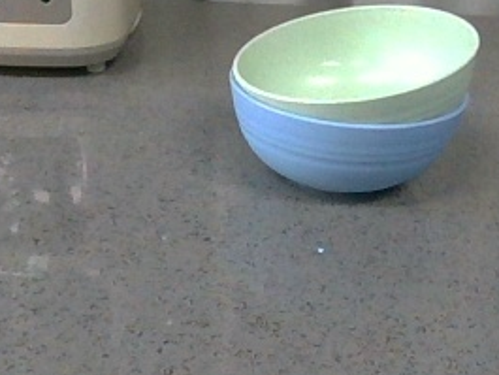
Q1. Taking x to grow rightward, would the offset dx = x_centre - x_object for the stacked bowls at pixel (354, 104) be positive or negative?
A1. Negative

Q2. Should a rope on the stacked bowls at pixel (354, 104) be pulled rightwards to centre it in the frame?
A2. No

